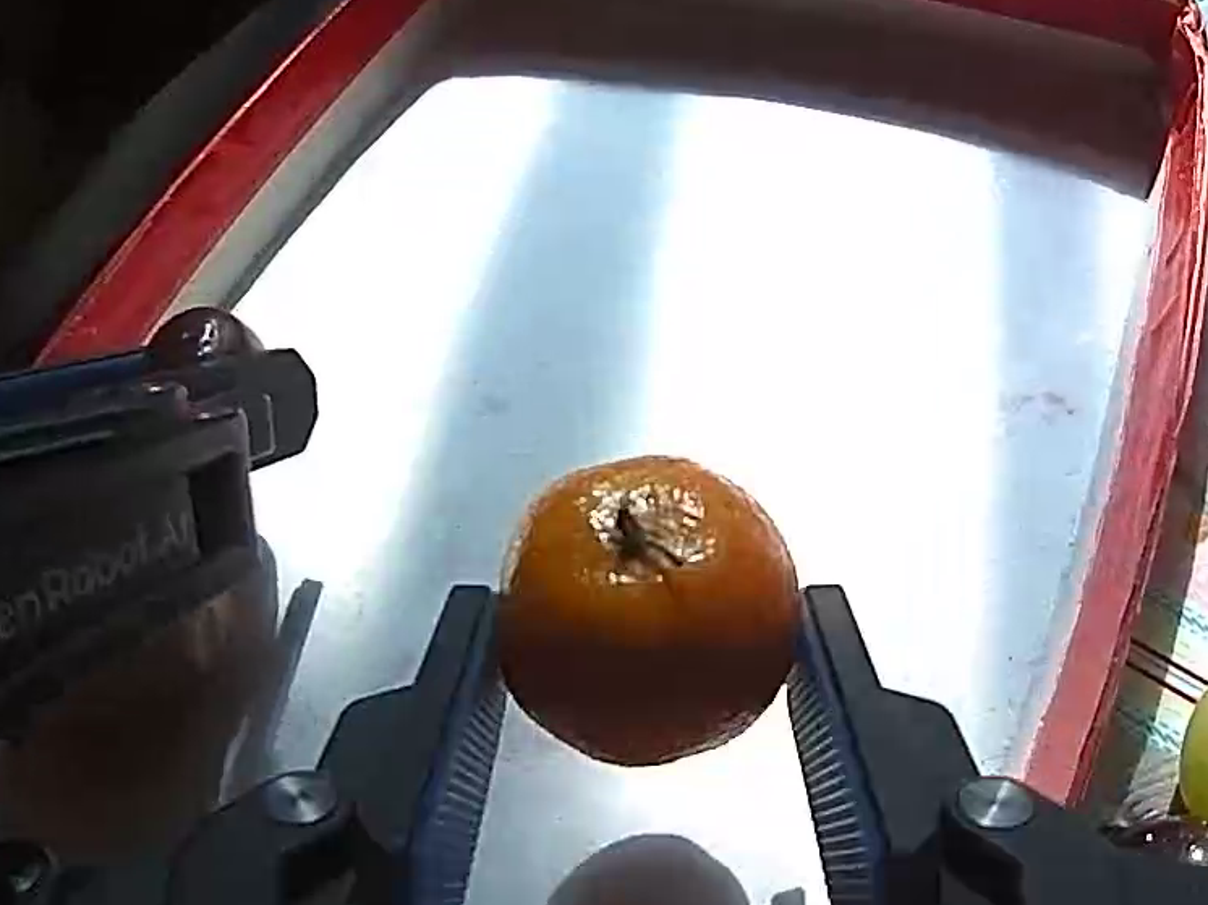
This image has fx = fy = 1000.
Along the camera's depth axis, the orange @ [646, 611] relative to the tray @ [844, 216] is closer.
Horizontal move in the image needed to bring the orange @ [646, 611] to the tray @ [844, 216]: right.
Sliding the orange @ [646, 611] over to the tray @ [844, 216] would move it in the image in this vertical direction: up.
